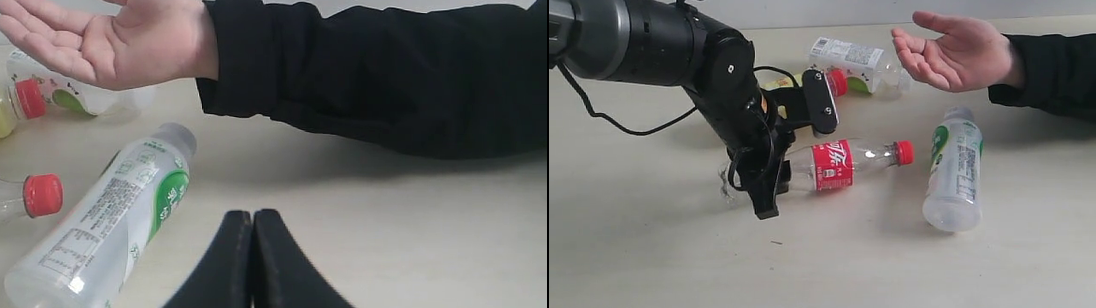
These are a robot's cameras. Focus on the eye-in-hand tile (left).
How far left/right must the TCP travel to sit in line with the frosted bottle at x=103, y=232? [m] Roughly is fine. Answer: It's 0.09 m left.
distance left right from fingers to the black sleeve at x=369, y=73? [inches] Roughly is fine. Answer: Probably 3 in right.
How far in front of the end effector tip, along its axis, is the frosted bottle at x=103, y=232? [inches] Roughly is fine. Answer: 5 in.
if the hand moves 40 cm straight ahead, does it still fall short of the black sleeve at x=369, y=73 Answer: no
